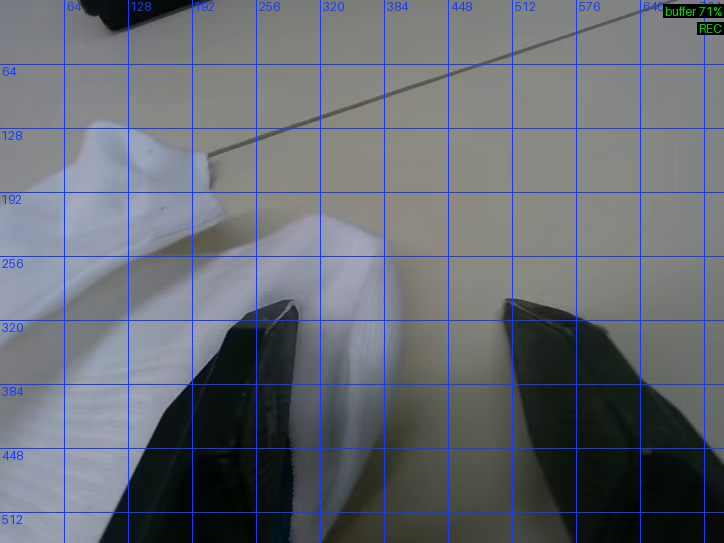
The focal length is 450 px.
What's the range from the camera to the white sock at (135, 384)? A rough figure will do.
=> 0.09 metres
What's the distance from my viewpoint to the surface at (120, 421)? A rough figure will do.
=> 0.09 metres
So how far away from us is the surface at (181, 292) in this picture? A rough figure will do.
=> 0.11 metres
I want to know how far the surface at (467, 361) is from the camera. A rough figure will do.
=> 0.10 metres
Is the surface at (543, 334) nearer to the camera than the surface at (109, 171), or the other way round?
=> The surface at (543, 334)
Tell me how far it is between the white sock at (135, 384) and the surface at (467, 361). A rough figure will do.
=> 0.07 metres
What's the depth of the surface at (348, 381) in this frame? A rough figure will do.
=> 0.09 metres
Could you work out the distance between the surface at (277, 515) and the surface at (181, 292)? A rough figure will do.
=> 0.06 metres
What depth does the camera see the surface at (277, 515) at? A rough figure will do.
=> 0.07 metres
